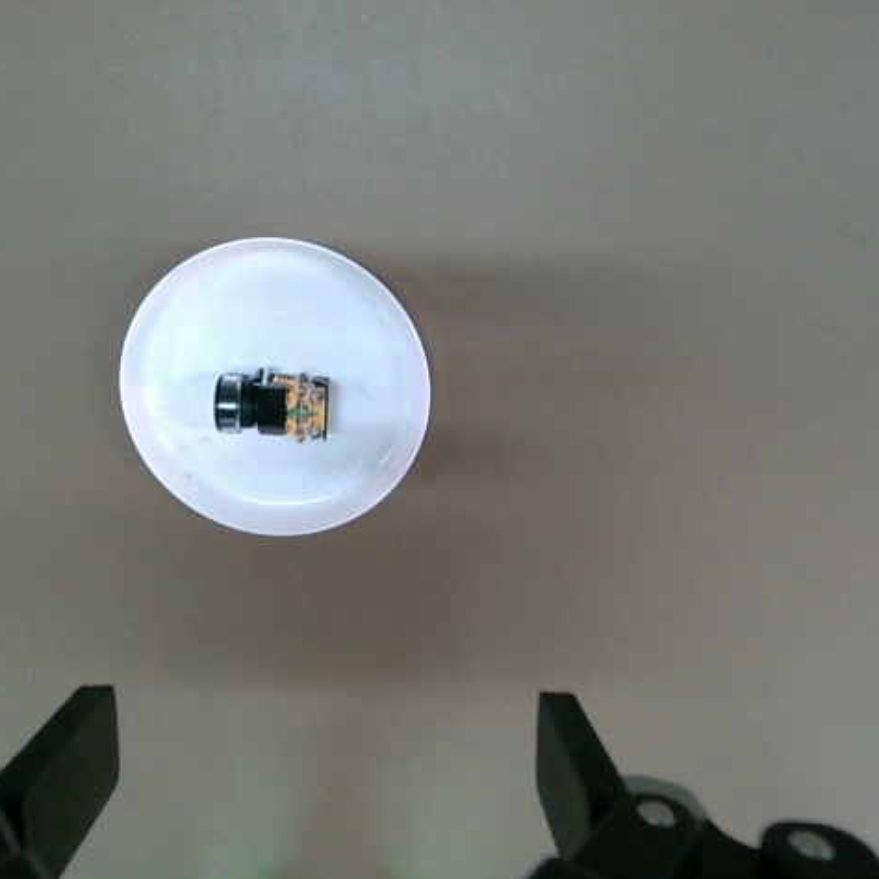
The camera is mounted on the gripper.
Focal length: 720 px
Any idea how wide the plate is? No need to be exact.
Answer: 18 cm
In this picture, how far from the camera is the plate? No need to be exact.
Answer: 43 cm
